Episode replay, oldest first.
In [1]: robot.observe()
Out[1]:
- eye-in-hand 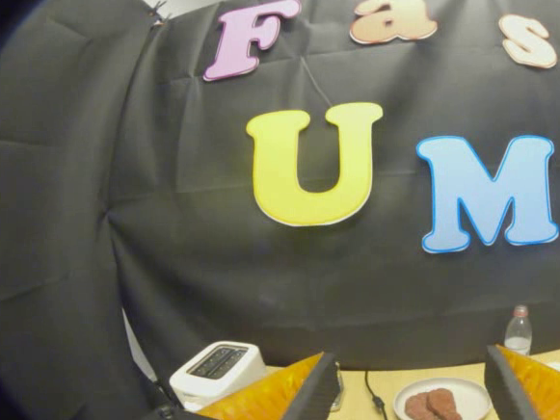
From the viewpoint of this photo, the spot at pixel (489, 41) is 0.608 m away.
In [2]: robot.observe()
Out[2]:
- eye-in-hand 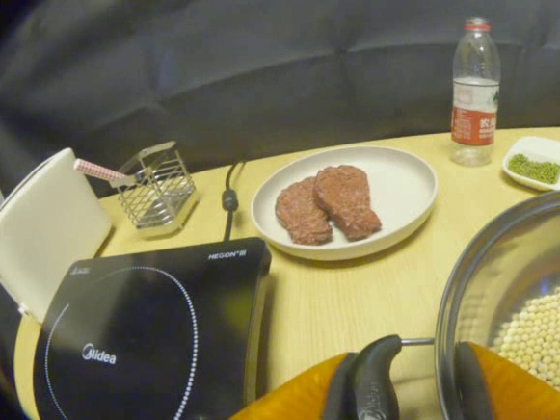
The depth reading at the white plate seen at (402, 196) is 0.329 m.
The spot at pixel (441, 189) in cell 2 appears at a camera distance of 0.332 m.
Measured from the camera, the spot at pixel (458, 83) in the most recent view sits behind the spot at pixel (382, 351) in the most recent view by 0.186 m.
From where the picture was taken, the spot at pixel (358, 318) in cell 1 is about 0.724 m away.
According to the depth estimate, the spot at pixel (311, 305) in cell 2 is 0.255 m from the camera.
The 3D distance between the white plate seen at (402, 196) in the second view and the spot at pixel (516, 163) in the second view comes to 0.168 m.
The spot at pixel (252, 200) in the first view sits 0.793 m from the camera.
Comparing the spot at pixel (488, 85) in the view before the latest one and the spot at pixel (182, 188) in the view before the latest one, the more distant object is the spot at pixel (182, 188) in the view before the latest one.
